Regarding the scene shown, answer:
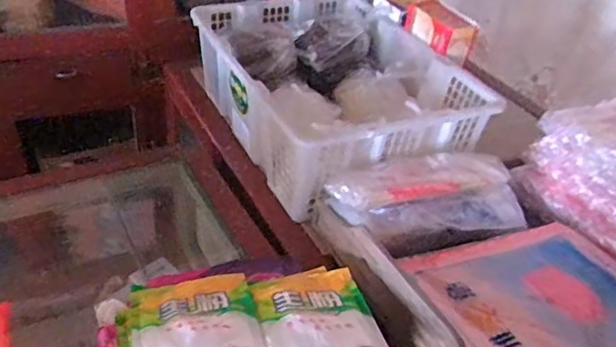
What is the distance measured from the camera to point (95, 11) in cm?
158.2

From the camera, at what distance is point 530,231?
79.2 centimetres

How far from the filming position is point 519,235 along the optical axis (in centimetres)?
79.0

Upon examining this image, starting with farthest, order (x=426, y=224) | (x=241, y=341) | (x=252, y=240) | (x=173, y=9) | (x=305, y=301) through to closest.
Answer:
(x=173, y=9) → (x=252, y=240) → (x=426, y=224) → (x=305, y=301) → (x=241, y=341)

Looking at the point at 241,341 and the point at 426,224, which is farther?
the point at 426,224

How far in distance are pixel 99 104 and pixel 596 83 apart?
52.43 inches

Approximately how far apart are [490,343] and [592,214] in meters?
0.287

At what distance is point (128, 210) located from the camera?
1846 millimetres

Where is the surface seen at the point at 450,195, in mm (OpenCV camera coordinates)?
(189, 31, 794)

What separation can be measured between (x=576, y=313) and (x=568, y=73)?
113.5 cm

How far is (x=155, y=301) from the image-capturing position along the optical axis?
0.626 m

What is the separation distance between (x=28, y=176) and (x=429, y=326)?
4.799ft

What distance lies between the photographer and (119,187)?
5.898 ft

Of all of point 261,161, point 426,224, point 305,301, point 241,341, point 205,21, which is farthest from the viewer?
point 205,21

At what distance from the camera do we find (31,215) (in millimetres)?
1761

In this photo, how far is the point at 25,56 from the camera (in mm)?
1482

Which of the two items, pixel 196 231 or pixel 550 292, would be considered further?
pixel 196 231

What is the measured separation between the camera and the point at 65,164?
170.2 cm

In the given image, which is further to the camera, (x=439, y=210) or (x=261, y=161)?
(x=261, y=161)

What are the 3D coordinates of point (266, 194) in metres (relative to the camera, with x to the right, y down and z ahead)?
(-0.068, 0.034, 0.897)

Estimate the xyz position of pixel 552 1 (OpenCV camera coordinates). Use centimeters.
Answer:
(66.5, -46.9, 169.0)

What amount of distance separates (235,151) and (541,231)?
1.604ft

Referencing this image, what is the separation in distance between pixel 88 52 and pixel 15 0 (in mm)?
219
